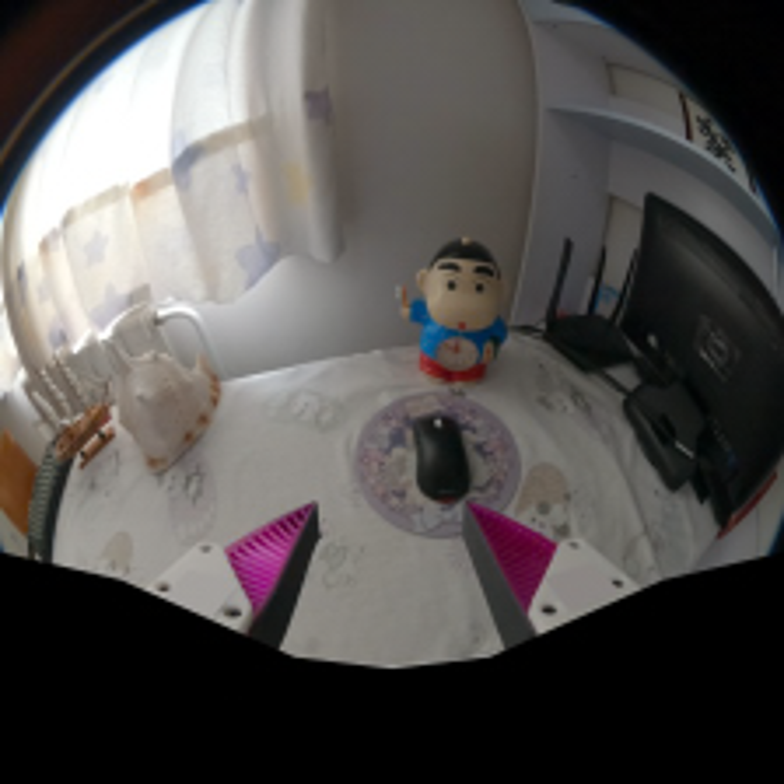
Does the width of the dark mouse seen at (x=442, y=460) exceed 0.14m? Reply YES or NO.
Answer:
NO
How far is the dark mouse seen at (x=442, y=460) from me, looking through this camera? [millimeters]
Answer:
362mm from the camera.
